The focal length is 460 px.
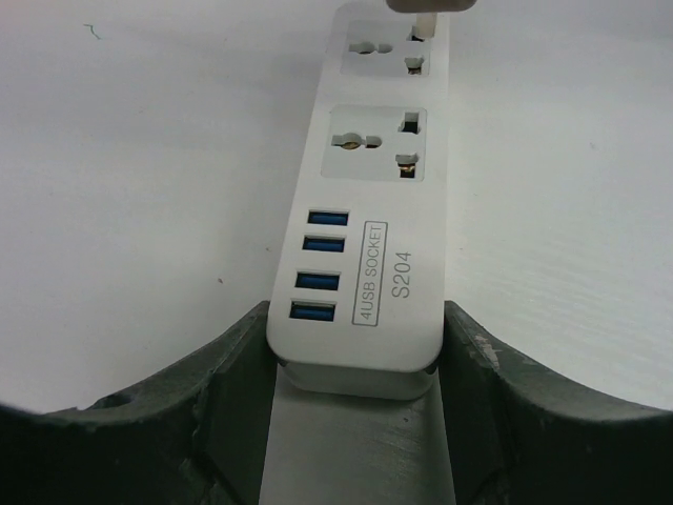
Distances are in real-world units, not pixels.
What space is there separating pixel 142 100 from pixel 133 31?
56mm

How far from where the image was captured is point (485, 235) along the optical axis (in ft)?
0.56

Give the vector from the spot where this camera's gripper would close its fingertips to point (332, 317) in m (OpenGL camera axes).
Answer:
(-0.008, 0.001, 0.023)

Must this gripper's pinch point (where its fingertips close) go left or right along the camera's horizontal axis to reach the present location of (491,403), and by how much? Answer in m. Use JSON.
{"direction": "right", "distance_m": 0.022}

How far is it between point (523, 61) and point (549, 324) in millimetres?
135

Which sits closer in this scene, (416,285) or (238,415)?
(238,415)

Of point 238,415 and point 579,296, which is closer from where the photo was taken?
point 238,415

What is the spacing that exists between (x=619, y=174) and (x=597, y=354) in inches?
3.17

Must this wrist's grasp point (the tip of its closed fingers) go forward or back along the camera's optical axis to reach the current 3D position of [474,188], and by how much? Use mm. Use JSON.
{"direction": "forward", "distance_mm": 31}

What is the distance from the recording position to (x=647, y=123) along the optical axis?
19.1cm

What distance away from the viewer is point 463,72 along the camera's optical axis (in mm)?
214

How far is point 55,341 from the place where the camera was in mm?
160

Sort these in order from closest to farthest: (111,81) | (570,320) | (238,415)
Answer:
(238,415) → (570,320) → (111,81)

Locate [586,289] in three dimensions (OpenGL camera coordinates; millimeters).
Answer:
(89, -13, -155)

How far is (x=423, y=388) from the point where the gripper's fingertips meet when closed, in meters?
0.03

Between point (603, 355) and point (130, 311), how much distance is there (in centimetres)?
16.2

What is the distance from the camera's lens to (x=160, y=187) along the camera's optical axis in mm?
191

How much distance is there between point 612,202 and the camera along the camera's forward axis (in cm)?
17.2

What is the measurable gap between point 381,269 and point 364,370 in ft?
0.09

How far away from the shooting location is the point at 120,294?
0.550 ft

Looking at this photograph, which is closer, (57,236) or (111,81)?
(57,236)

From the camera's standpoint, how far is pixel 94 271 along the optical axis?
0.17 metres

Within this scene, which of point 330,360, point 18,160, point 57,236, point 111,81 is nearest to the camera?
point 330,360

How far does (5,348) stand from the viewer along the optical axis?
160 mm

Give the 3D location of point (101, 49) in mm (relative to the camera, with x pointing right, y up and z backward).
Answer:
(-119, 103, -238)

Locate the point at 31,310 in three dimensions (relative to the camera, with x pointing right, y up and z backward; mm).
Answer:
(-108, -21, -167)

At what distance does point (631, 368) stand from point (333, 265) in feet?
0.34
